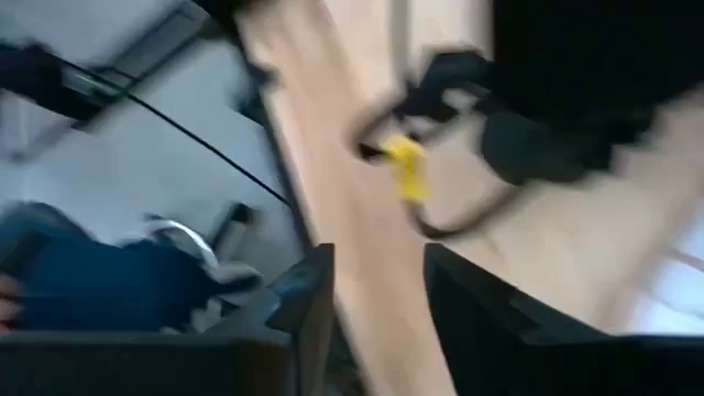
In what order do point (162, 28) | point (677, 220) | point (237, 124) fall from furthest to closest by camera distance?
point (237, 124), point (162, 28), point (677, 220)

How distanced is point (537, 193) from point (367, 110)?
0.522 ft

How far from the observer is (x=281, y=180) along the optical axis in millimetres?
355

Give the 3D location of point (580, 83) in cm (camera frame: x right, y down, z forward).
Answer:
(8.9, -4.4, 13.7)

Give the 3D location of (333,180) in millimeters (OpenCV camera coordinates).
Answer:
(-15, -16, 333)

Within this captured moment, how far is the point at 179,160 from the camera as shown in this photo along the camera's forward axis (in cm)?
147.3

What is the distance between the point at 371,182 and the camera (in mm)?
318

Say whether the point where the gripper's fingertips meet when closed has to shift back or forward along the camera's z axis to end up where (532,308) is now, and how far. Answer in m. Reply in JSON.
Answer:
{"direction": "back", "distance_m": 0.045}

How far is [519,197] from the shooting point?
0.269m

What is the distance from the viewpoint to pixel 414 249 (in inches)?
11.52

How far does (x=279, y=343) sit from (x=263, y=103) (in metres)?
0.363

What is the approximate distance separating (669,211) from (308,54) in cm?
32.7

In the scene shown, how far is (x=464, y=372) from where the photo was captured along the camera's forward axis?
83mm

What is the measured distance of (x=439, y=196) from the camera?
0.957ft

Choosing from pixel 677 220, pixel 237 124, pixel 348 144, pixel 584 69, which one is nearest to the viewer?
pixel 584 69

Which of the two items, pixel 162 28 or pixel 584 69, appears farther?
pixel 162 28

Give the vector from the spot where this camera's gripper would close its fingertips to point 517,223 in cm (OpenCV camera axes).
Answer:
(11.5, 0.1, 15.7)

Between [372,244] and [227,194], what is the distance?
1145 mm

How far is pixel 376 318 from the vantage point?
0.295 metres

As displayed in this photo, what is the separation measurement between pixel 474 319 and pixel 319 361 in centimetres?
3.5

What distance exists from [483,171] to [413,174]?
0.056 meters

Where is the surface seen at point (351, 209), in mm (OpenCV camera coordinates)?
(2, 10, 320)

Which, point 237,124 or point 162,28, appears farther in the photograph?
point 237,124

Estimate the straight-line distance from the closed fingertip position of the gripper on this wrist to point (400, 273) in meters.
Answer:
0.192

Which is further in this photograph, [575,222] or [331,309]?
[575,222]

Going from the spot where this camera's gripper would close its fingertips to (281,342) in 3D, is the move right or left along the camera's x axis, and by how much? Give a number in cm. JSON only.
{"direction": "left", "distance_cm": 2.0}

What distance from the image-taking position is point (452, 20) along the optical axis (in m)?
0.313
